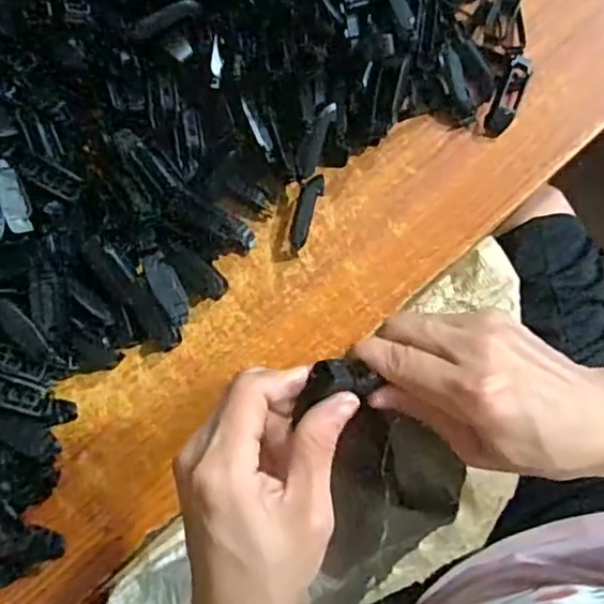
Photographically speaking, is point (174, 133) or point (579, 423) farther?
point (174, 133)

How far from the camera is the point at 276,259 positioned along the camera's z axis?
1.422 ft

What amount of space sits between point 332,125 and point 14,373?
24.5 centimetres

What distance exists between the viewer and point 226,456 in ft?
0.88

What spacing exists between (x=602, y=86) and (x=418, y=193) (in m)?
0.15

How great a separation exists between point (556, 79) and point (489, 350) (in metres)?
0.25

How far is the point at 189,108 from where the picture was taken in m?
0.42

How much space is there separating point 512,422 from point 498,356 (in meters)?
0.03

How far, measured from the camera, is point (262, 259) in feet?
1.42

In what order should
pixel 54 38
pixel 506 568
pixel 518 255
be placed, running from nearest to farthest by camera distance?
pixel 54 38
pixel 506 568
pixel 518 255

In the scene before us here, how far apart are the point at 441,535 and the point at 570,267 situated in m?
0.25

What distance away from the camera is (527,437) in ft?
0.92

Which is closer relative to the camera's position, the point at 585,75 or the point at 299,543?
the point at 299,543

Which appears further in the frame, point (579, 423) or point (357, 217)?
point (357, 217)

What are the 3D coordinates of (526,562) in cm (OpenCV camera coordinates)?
(14.9, 16.9, 44.7)

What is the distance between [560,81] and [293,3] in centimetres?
19.3

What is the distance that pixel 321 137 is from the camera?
416mm

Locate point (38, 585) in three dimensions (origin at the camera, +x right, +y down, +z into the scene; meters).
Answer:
(-0.153, 0.163, 0.419)

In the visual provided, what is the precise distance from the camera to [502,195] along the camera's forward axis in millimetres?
429

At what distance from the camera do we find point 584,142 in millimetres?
427

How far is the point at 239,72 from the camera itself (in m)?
0.41

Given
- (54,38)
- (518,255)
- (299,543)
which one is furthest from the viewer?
(518,255)

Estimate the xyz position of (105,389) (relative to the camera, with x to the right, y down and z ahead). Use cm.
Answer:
(-12.3, 5.2, 43.3)
